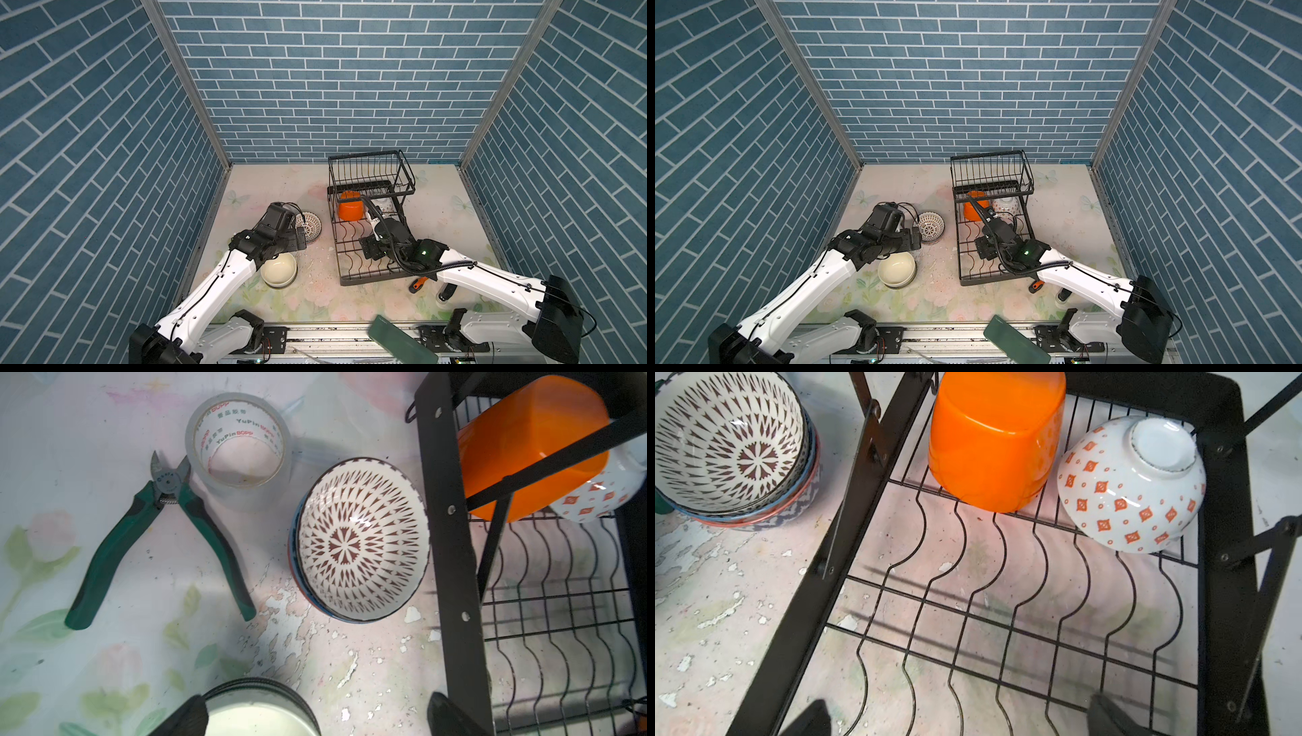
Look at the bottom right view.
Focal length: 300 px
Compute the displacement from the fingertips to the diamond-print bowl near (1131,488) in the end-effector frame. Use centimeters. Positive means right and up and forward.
(+13.2, +2.1, +15.1)
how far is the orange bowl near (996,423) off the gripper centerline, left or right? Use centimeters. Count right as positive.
+3.1
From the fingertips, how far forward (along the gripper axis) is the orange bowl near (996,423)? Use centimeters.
15.2
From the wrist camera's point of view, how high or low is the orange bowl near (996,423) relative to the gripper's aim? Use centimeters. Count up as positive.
+6.3
